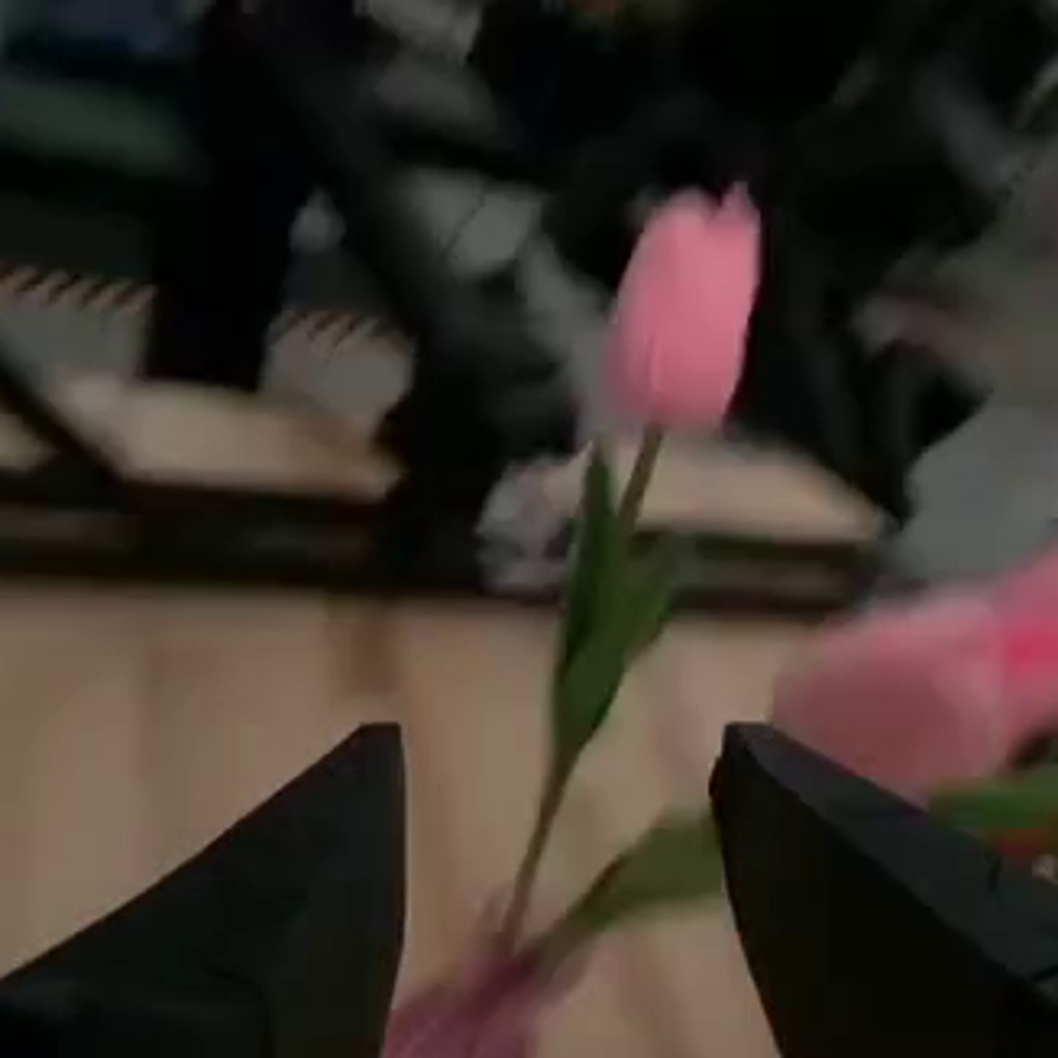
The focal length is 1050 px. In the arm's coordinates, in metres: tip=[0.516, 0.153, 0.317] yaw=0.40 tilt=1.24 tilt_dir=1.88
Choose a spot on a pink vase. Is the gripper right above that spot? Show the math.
Pink vase: pixel (467, 1024)
Where the gripper would land: below the picture
Gap right in the picture ≈ 0.053 m
Gap up in the picture ≈ 0.102 m
Picture right, in the arm's axes = (cos(yaw), sin(yaw)) = (cos(0.40), sin(0.40)) = (0.921, 0.389)
Picture up, in the arm's axes = (-sin(yaw), cos(yaw)) = (-0.389, 0.921)
Move = gap right × picture right + gap up × picture up = 0.053 × (0.921, 0.389) + 0.102 × (-0.389, 0.921) = (0.009, 0.115) m
Goal = tip + move = (0.516, 0.153) + (0.009, 0.115) = (0.525, 0.268) m
Distance to move = √(0.009² + 0.115²) = 0.115 m
Lined up (within 0.02 m)? 0.115 ≥ 0.02, so no
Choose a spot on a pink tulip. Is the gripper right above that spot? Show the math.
Pink tulip: pixel (690, 286)
Where the gripper would land: below the picture
Gap right in the picture ≈ 0.036 m
Gap up in the picture ≈ 0.134 m
Picture right, in the arm's axes = (cos(yaw), sin(yaw)) = (cos(0.40), sin(0.40)) = (0.921, 0.389)
Picture up, in the arm's axes = (-sin(yaw), cos(yaw)) = (-0.389, 0.921)
Move = gap right × picture right + gap up × picture up = 0.036 × (0.921, 0.389) + 0.134 × (-0.389, 0.921) = (-0.019, 0.137) m
Goal = tip + move = (0.516, 0.153) + (-0.019, 0.137) = (0.497, 0.290) m
Distance to move = √((-0.019)² + 0.137²) = 0.138 m
Lined up (within 0.02 m)? 0.138 ≥ 0.02, so no
